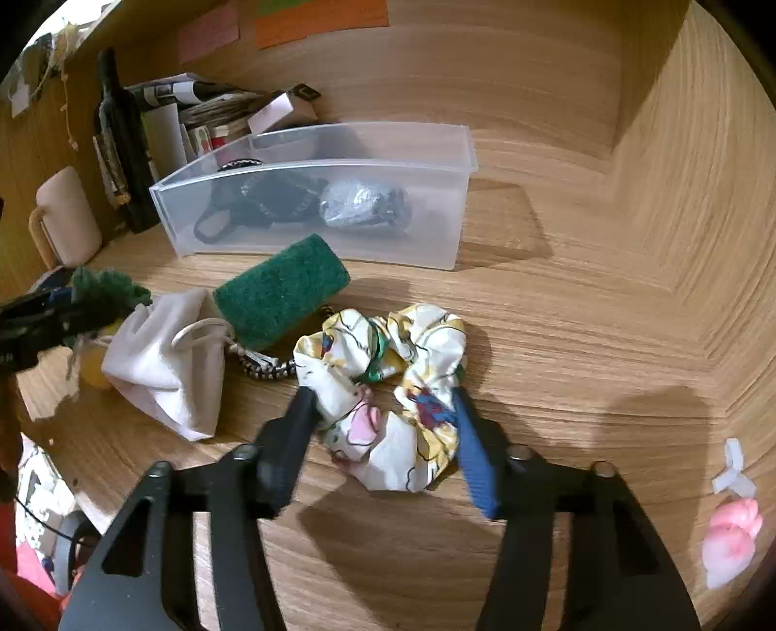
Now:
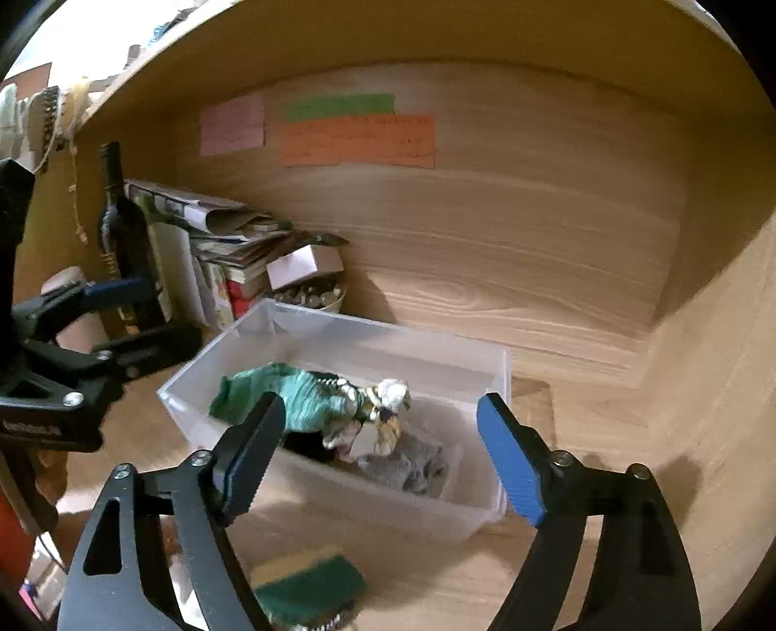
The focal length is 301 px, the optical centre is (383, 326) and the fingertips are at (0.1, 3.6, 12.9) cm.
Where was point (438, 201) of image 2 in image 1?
[395, 49]
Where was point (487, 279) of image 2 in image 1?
[446, 106]
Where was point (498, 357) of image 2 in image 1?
[460, 138]
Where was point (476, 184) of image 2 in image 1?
[426, 33]
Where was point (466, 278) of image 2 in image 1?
[428, 107]
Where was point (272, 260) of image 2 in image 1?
[252, 114]
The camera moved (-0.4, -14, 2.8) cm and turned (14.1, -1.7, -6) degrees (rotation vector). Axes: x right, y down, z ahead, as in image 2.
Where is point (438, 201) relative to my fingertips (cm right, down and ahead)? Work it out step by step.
In image 1: (395, 49)
Lens distortion: too large to triangulate
Depth by eye: about 31.6 cm
Right of the camera: about 6.2 cm
Down from the camera: about -14.2 cm
From the fingertips = (right, down, depth) - fingertips = (6.2, -14.2, 31.6) - (0.1, 3.6, 12.9) = (6.1, -17.8, 18.7) cm
Between the fingers? no
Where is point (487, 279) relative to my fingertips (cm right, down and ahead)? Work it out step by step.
In image 1: (446, 106)
Lens distortion: too large to triangulate
Depth by eye: about 34.3 cm
Right of the camera: about 12.4 cm
Down from the camera: about -5.7 cm
From the fingertips = (right, down, depth) - fingertips = (12.4, -5.7, 34.3) - (0.1, 3.6, 12.9) = (12.3, -9.3, 21.4) cm
Between the fingers? no
